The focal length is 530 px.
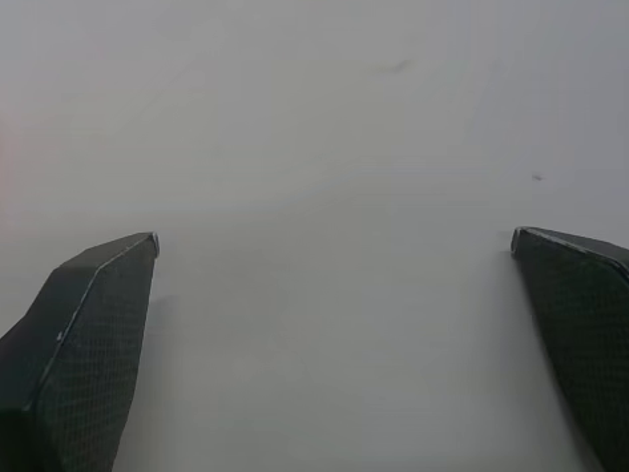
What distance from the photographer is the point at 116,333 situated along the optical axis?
7.7 cm

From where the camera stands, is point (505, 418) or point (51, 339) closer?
point (51, 339)

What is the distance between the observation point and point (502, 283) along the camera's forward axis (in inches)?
4.11

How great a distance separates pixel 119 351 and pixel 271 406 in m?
0.030

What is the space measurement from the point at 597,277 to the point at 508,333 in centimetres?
2.4

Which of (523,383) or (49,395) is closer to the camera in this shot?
(49,395)

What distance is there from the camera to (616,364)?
7.5cm

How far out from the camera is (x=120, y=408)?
0.077 metres

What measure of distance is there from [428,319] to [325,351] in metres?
0.021

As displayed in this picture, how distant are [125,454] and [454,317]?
64mm

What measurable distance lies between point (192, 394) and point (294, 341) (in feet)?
0.069

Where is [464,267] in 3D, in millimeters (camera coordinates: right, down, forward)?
(30, 6, 107)

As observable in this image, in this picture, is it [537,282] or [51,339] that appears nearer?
[51,339]

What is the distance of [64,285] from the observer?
7.0cm

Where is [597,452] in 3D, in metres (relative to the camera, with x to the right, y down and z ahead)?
(0.040, 0.031, 0.079)

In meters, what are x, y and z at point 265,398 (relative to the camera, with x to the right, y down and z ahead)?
(-0.009, 0.029, 0.095)

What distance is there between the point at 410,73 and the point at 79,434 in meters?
0.116

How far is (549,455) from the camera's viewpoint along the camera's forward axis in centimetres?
8.8

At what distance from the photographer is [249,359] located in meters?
0.099

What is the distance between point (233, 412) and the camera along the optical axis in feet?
0.307

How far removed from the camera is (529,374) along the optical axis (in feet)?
0.312
